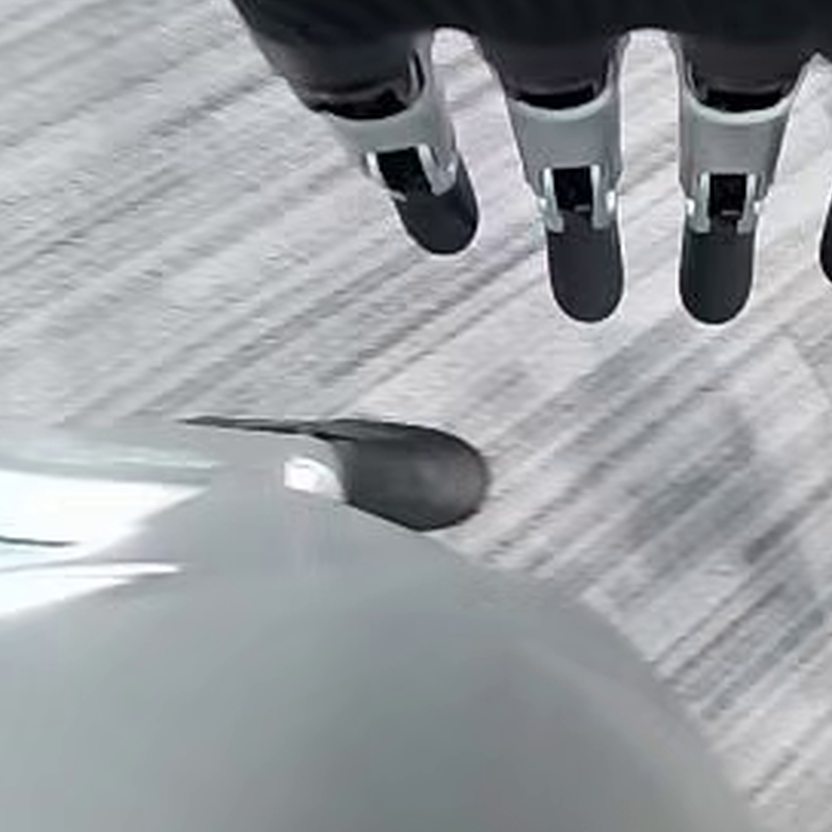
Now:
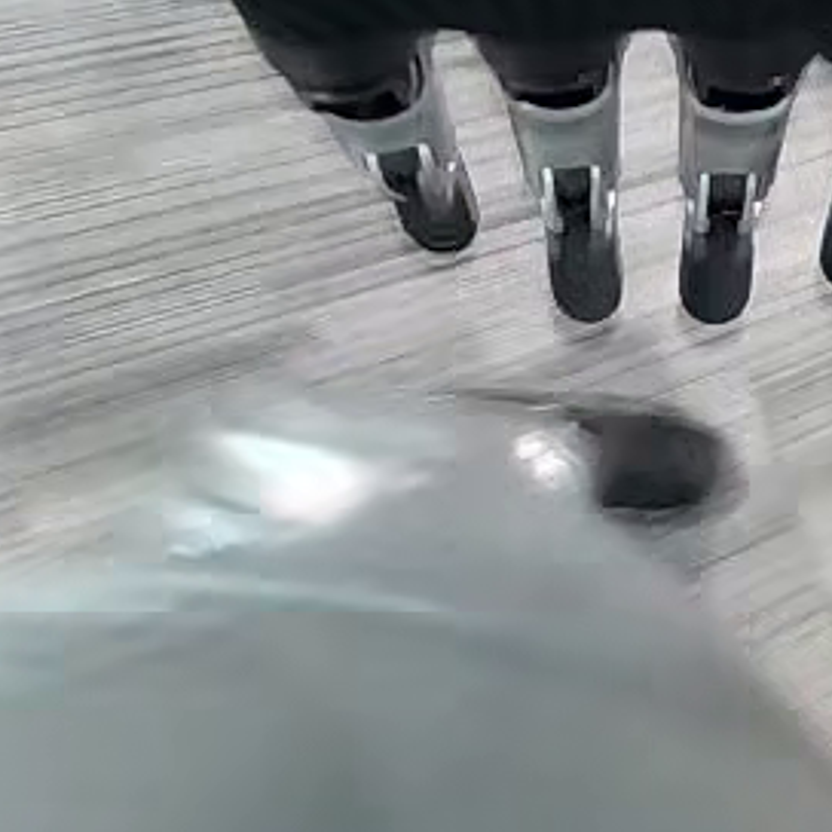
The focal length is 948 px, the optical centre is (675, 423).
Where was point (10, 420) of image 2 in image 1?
hidden
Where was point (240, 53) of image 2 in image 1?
[267, 196]
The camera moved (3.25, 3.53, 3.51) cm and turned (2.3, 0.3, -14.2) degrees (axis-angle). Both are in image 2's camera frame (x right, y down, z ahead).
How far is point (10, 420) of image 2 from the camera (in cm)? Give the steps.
In image 1: hidden, so can't triangulate
Estimated depth ≈ 45.3 cm
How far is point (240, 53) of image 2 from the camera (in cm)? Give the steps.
In image 1: (267, 196)
Lens distortion: small
Corrected for the turn = (267, 196) rotated by (-2.3, -0.3, 14.2) degrees = (329, 143)
Parallax in y = 143 − 53 = 90 px
Pixels from centre = 143 − 423 = -280 px
Depth = (focal length × move down − pixels from centre × move ahead) / parallax = (948 × 3.53 − (-280) × 3.51) / 90 = (3346.44 − (-982.8)) / 90 = 4329.24 / 90 = 48.1 cm
